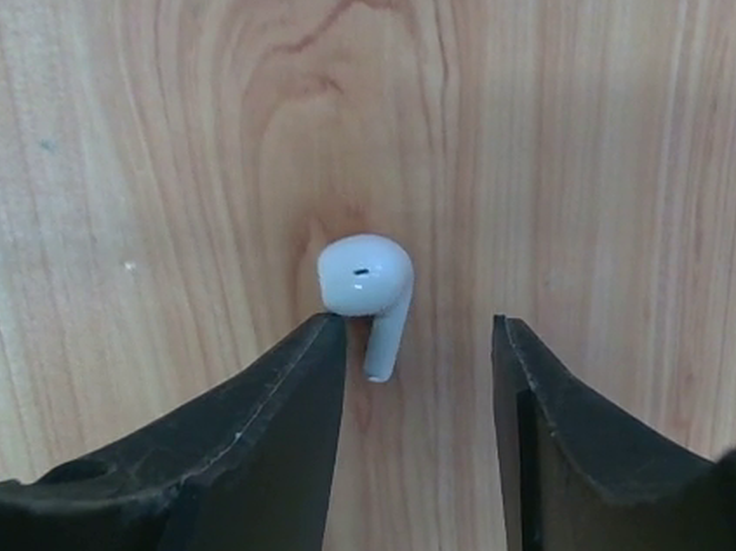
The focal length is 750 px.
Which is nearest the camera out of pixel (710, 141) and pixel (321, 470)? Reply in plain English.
Should be pixel (321, 470).
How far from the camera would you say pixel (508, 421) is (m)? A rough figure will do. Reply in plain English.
Pixel (508, 421) sits about 0.12 m away.
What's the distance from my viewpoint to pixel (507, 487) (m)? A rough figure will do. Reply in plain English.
Estimated at 0.12 m.
